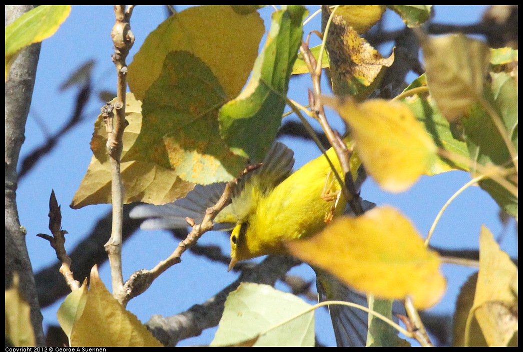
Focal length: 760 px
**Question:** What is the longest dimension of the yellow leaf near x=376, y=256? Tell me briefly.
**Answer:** Around 6.1 centimetres, longest side.

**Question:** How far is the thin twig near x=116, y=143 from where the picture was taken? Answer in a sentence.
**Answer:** It's 36.3 centimetres away.

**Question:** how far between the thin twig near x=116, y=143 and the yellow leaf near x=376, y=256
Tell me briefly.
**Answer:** Roughly 14.1 centimetres in a straight line.

